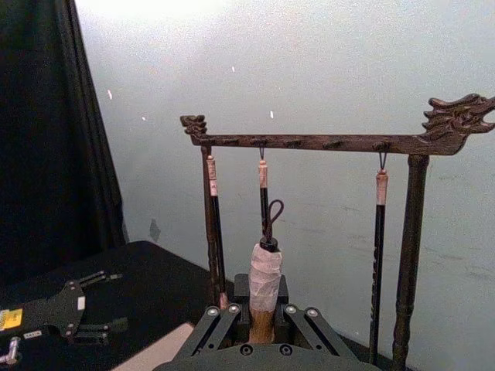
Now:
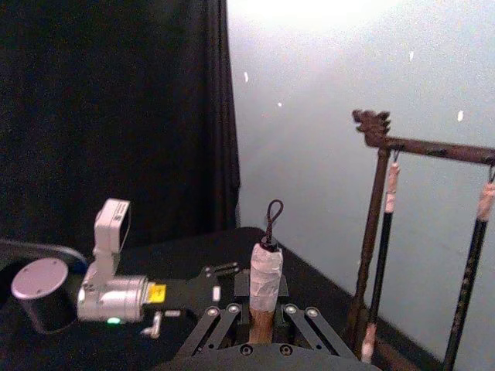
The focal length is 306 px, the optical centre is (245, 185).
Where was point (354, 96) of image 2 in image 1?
[201, 106]
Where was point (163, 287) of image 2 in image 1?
[20, 310]
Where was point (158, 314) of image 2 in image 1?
[14, 339]
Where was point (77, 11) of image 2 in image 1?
out of view
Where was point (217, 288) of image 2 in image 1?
[82, 299]
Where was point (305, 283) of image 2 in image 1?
[189, 281]
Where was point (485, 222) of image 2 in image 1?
[264, 188]
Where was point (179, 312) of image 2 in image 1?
[40, 331]
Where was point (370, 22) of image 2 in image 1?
[201, 43]
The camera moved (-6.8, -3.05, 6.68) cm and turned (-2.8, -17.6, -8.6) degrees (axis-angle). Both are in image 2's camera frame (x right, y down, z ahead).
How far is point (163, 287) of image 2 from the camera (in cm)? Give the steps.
Same point in image 1: (20, 310)
Lens distortion: small
Without the rotation = (20, 310) rotated by (2.8, 17.6, 8.6) degrees = (131, 253)
Shift in y = 253 - 287 = -34 px
Pixels from centre = 253 - 185 = 68 px
Depth = (focal length × move down - pixels from centre × move ahead) / shift = (306 × (-3.05) - 68 × 6.68) / (-34) = (-933.3 - 454.24) / (-34) = -1387.54 / (-34) = 40.8 cm
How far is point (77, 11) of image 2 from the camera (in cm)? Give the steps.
Same point in image 1: out of view, so can't triangulate
Depth ≈ 75.4 cm
